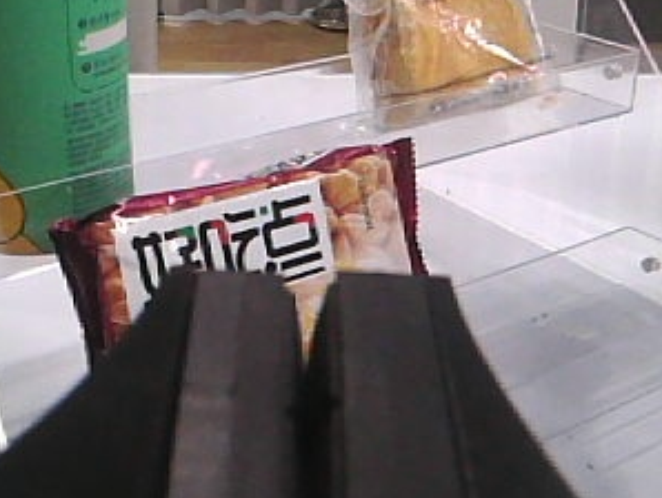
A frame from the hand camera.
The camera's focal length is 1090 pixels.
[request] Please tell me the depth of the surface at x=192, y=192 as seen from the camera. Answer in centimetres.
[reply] 37.5 centimetres
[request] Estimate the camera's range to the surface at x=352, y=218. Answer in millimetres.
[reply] 404 millimetres
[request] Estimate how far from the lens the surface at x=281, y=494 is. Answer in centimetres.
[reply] 8.3 centimetres
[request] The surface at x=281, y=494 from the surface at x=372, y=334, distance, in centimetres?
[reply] 2.4 centimetres
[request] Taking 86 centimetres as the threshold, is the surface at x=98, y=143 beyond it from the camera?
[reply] no
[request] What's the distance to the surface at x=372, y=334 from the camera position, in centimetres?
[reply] 10.3 centimetres
